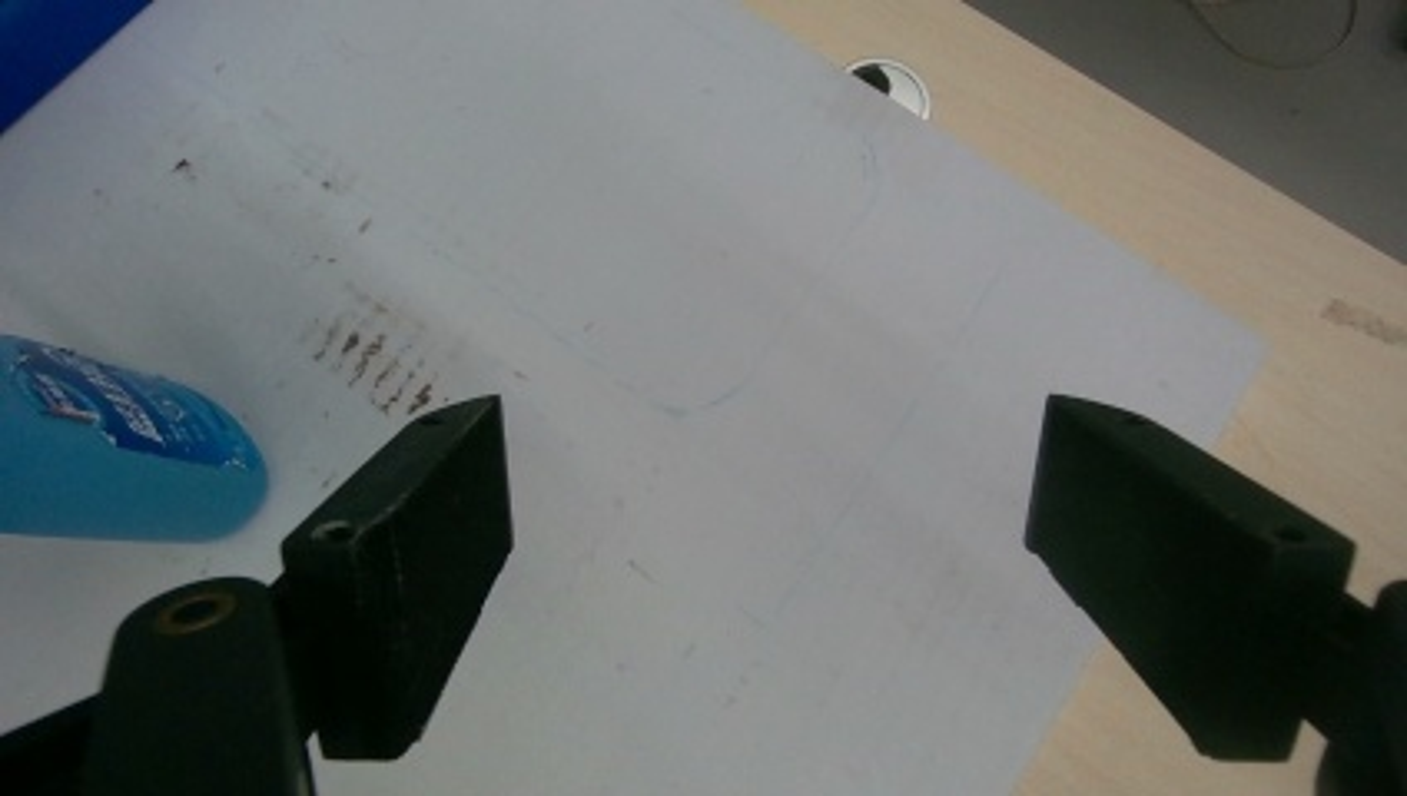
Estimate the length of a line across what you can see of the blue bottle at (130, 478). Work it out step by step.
Physical span ≈ 6.2 cm
Endpoints: (127, 539), (136, 373)
Apparent span = √((136 - 127)² + (539 - 373)²) = 166 px
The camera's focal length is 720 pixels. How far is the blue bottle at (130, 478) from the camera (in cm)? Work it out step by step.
Depth = focal length · physical span / apparent span = 720 · 6.2 / 166 = 26.9 cm
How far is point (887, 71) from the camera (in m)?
0.399
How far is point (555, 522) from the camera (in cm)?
32.6
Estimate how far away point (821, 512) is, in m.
0.328
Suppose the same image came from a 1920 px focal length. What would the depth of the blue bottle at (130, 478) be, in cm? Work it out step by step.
Depth = focal length · physical span / apparent span = 1920 · 6.2 / 166 = 71.7 cm
